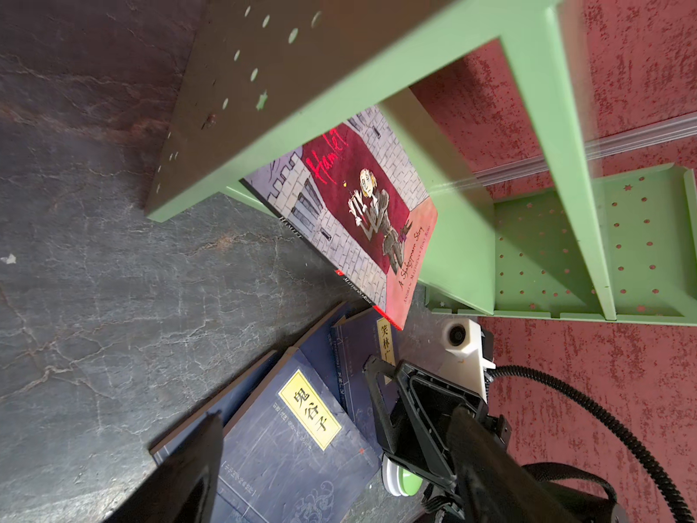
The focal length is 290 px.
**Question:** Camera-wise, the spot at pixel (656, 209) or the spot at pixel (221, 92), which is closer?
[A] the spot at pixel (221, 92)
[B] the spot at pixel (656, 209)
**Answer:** A

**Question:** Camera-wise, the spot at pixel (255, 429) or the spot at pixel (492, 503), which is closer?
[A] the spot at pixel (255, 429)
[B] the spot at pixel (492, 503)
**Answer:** B

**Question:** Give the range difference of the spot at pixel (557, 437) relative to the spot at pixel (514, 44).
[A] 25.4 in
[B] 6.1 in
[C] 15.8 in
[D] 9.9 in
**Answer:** A

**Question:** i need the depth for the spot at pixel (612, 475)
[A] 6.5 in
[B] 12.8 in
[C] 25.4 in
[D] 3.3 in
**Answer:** C

